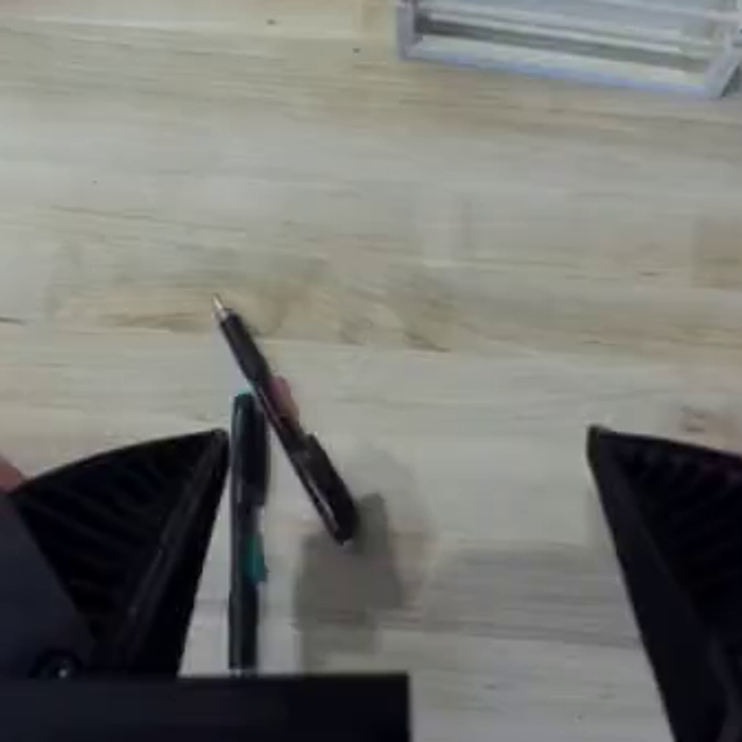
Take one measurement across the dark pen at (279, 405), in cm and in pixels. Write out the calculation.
Actual size ≈ 14.1 cm
Opposite edges: (219, 298), (353, 538)
Size in pixels = sqrt((353 - 219)^2 + (538 - 298)^2) = 275 px
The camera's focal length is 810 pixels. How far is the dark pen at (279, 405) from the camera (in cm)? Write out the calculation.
Distance from the camera = focal length * actual size / size in pixels = 810 * 14.1 / 275 = 41.5 cm
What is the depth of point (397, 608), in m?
0.373
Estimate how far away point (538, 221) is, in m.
0.427
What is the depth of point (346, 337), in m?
0.409
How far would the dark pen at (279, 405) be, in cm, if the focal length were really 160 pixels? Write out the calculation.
Distance from the camera = focal length * actual size / size in pixels = 160 * 14.1 / 275 = 8.2 cm
